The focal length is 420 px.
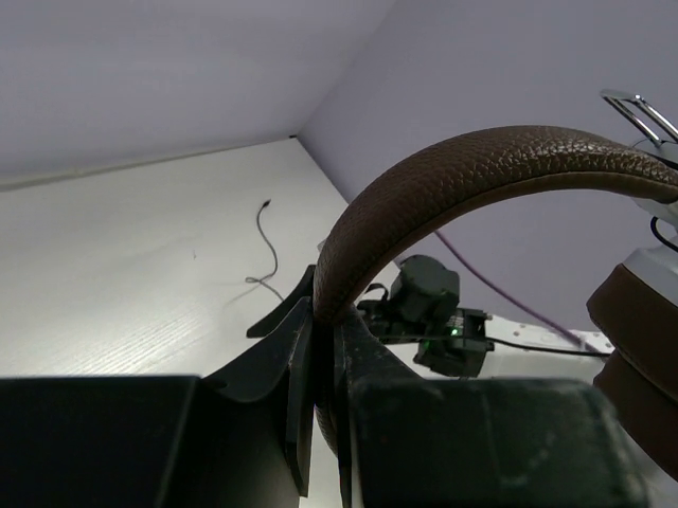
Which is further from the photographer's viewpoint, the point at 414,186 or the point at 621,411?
the point at 621,411

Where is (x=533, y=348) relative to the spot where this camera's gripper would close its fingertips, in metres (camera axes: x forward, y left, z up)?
(0.334, -0.230, -0.088)

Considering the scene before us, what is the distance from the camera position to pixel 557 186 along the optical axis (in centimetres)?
10.0

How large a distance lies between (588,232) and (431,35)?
48.8 cm

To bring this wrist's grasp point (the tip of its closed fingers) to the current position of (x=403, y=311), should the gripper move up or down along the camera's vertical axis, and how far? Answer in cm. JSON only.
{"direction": "down", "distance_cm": 4.1}

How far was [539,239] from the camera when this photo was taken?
83.3cm

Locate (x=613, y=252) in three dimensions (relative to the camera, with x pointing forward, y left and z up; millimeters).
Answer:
(763, -505, 14)

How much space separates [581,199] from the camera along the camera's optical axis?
765mm

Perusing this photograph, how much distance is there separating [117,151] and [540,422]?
0.77 metres

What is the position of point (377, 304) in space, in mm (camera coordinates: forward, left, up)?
(500, -43, -53)

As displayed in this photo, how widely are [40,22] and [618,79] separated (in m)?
0.81

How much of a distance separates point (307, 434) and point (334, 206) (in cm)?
90.7

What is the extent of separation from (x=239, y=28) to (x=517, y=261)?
68.3cm

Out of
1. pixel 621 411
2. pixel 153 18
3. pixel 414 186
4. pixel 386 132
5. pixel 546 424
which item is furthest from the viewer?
pixel 386 132

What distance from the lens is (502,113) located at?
791 mm

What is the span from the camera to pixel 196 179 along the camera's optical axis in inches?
30.84

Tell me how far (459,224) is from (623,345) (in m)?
0.78

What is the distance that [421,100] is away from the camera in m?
0.87

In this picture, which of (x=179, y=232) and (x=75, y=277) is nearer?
(x=75, y=277)

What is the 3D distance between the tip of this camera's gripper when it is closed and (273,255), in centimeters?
65.9

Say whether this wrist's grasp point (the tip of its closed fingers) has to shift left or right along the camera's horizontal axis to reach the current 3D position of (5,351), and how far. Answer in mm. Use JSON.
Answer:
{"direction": "left", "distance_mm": 380}

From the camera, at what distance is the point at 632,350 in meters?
0.16

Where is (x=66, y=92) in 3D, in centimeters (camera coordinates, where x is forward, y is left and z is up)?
(51.5, 34.6, 21.0)

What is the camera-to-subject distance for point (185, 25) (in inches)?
21.68

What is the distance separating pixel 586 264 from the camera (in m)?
0.80

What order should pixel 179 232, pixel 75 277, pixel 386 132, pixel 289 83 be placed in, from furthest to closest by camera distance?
1. pixel 386 132
2. pixel 289 83
3. pixel 179 232
4. pixel 75 277

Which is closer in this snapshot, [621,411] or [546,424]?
[546,424]
